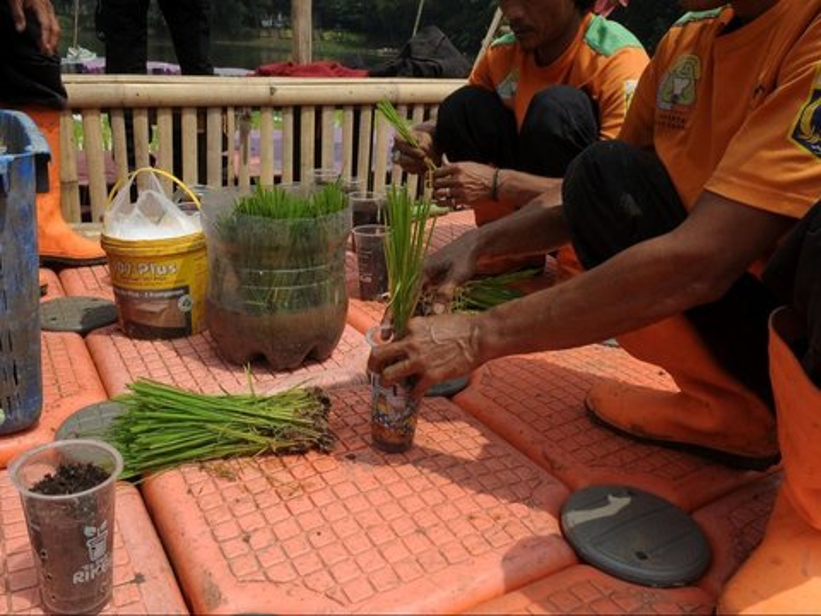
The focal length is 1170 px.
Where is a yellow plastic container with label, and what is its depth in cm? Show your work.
Pixel: (158, 279)
Endpoints: (146, 168), (166, 337)
Apparent size = √((166 - 146)² + (337 - 168)²) = 170 px
Real size ≈ 24.6 cm
Distance from the camera = focal length × real size / apparent size = 1170 × 24.6 / 170 = 169.3 cm
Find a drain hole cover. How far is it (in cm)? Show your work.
Pixel: (635, 536)
Endpoints: (563, 509), (708, 563)
Apparent size = √((708 - 563)² + (563 - 509)²) = 155 px
Real size ≈ 17.4 cm
Distance from the camera = focal length × real size / apparent size = 1170 × 17.4 / 155 = 131.3 cm
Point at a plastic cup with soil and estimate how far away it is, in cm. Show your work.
Pixel: (390, 409)
Endpoints: (373, 327), (401, 452)
Apparent size = √((401 - 373)² + (452 - 327)²) = 128 px
Real size ≈ 15.4 cm
Distance from the camera = focal length × real size / apparent size = 1170 × 15.4 / 128 = 140.8 cm
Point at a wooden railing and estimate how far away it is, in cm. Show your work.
Pixel: (231, 130)
Endpoints: (64, 141), (460, 82)
Apparent size = √((460 - 64)² + (141 - 82)²) = 400 px
Real size ≈ 82.6 cm
Distance from the camera = focal length × real size / apparent size = 1170 × 82.6 / 400 = 241.6 cm
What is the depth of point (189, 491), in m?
1.34
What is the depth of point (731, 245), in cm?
124.8
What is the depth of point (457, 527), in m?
1.31
